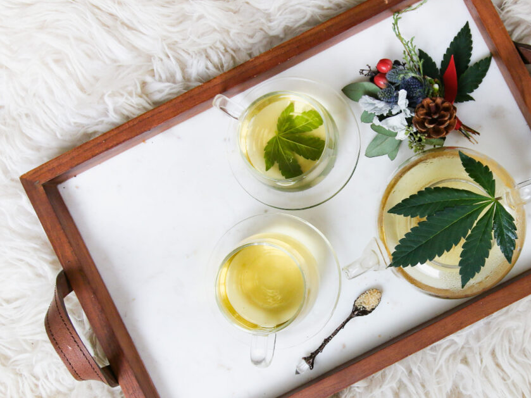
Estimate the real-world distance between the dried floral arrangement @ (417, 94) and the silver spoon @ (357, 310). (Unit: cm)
22.7 cm

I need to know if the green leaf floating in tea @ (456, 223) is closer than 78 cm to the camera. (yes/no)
Yes

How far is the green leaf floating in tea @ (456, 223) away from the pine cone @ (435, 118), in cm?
10.7 cm

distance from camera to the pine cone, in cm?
56.5 cm

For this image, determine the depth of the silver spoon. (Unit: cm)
61.2 cm

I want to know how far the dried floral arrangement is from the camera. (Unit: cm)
58.2 cm

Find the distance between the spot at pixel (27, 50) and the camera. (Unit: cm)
65.9 cm

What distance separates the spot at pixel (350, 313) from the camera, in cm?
61.5 cm

